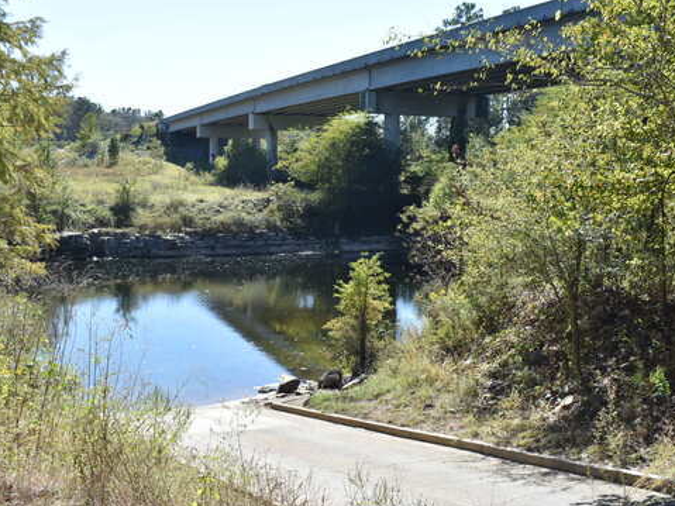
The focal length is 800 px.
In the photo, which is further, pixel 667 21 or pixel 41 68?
pixel 41 68

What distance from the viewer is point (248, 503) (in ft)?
15.8

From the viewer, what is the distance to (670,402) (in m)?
8.97

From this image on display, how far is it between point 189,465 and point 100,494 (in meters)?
0.98

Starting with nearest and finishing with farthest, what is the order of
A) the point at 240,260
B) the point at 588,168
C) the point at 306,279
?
the point at 588,168, the point at 306,279, the point at 240,260

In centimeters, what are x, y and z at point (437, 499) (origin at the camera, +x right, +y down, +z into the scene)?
(88, 217, 700)

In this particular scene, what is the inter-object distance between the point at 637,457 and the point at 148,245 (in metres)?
40.7

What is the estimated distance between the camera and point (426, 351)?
48.5 feet

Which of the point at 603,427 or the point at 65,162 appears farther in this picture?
the point at 65,162

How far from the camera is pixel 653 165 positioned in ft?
26.8

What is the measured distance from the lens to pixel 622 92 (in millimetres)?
8506

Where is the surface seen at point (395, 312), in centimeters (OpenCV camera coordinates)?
(194, 199, 2682)

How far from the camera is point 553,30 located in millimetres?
29359

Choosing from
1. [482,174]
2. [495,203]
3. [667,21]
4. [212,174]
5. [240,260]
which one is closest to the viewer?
[667,21]

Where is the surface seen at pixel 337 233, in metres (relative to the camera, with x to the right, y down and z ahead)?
(0.00, -1.31, 52.93)

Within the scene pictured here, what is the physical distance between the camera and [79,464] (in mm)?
5398

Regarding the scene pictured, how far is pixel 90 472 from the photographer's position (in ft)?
17.4

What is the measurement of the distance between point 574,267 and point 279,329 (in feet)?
49.0

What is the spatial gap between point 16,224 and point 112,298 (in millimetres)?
17989

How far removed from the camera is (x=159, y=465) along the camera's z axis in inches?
217

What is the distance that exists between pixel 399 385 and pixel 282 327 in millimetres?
12128

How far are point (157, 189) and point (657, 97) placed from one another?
169 feet
